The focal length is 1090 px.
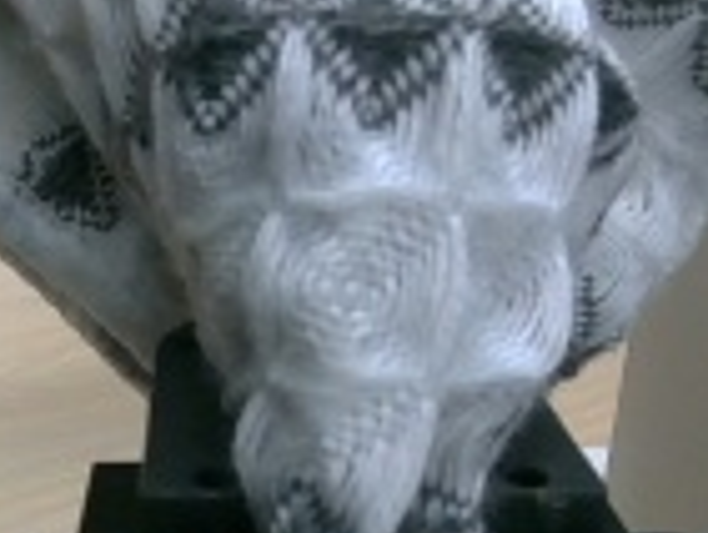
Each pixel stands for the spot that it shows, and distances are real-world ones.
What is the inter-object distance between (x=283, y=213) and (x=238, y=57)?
10 millimetres

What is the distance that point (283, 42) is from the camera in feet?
0.231

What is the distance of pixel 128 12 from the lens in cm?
7.5

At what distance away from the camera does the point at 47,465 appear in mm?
386

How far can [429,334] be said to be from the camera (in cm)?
7.3

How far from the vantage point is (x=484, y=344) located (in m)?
0.075

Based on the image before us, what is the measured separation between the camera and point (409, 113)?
0.072 meters

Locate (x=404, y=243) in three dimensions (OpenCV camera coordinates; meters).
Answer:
(0.003, -0.001, 0.073)

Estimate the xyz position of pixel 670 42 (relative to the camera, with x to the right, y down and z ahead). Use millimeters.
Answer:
(25, -18, 91)

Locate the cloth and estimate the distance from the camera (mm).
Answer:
[354,103], 71 mm

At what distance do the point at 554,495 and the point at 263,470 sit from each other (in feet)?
0.076

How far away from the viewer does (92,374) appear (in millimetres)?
427

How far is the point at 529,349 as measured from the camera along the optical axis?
0.250 feet
